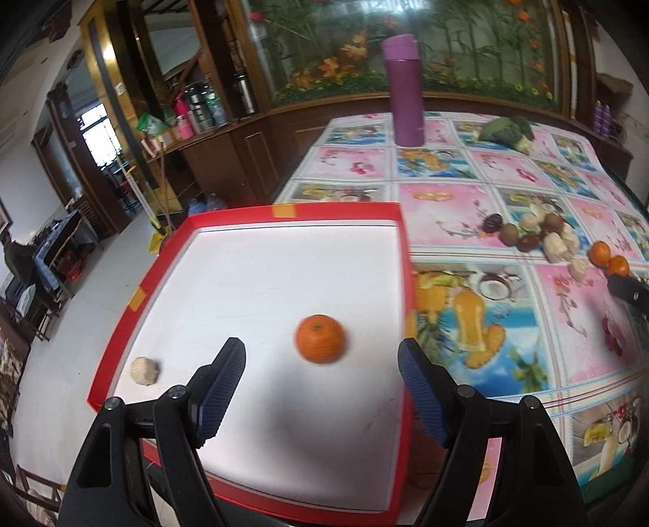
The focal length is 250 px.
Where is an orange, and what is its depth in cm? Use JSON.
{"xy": [319, 335], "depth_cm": 14.9}
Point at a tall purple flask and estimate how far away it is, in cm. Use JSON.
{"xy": [406, 79], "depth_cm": 31.2}
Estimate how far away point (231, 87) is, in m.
1.133
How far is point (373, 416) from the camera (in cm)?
13.7
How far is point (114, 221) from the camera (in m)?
2.496
